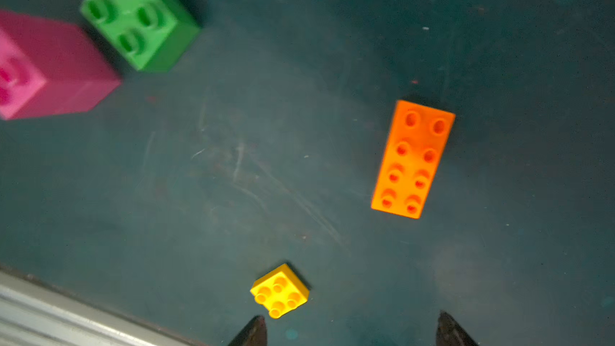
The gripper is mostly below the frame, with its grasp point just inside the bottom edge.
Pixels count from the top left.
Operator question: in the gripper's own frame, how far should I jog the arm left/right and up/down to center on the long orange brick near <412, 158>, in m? right: 0.041 m, then up: 0.042 m
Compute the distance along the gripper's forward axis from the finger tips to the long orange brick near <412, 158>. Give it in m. around 0.074 m
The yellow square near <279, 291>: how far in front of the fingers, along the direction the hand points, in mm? around 71 mm
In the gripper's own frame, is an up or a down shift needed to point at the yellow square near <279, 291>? down
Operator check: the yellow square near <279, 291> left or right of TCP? left
